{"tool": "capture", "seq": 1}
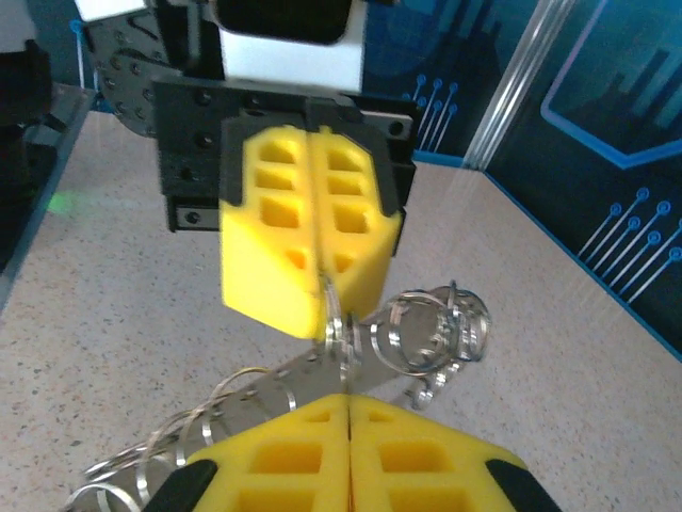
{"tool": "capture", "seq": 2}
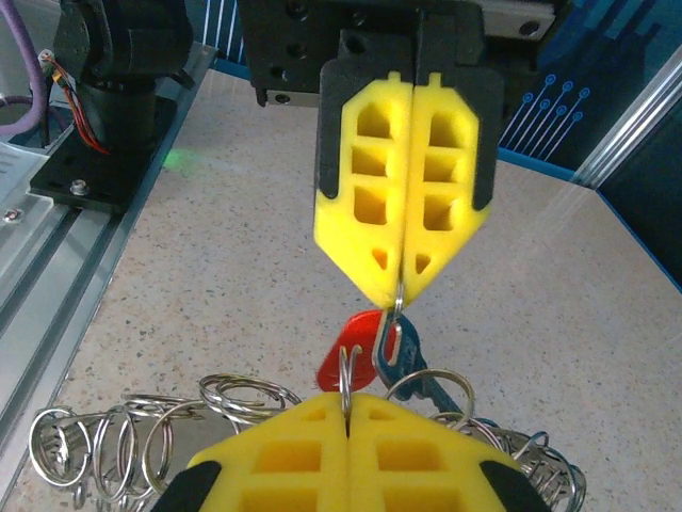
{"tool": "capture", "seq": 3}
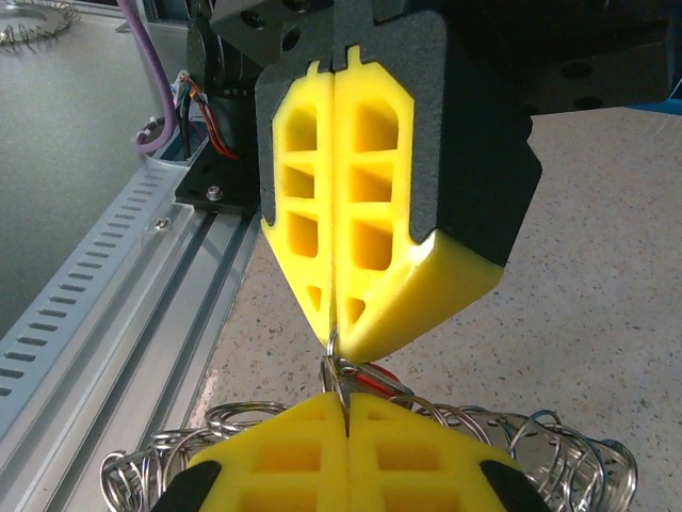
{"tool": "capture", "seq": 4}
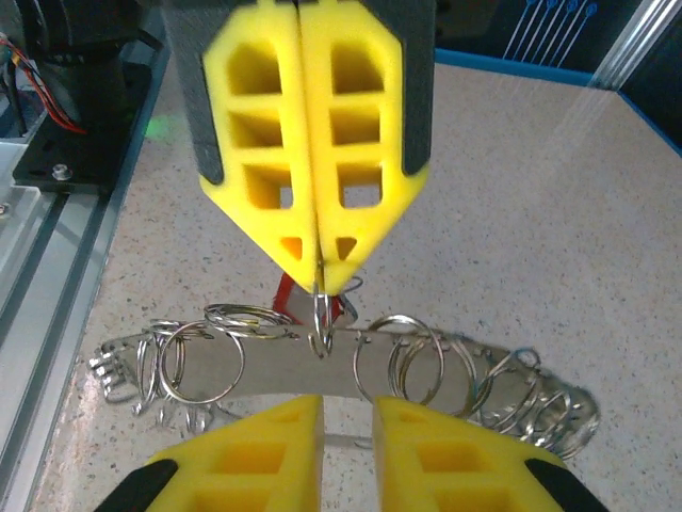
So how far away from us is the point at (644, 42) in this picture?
68.8cm.
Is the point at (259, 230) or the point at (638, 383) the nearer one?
That would be the point at (259, 230).
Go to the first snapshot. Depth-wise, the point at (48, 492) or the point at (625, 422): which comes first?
The point at (48, 492), it seems.
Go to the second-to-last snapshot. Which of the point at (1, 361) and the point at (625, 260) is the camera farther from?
The point at (625, 260), it's more distant.
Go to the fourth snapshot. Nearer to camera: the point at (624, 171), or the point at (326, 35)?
That would be the point at (326, 35).
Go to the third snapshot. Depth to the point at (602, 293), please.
The point at (602, 293) sits about 33.0cm away.
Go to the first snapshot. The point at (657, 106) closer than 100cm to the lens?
Yes.
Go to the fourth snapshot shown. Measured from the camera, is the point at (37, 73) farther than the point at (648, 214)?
No.
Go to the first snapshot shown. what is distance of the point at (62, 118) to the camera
Its depth is about 54.1cm.
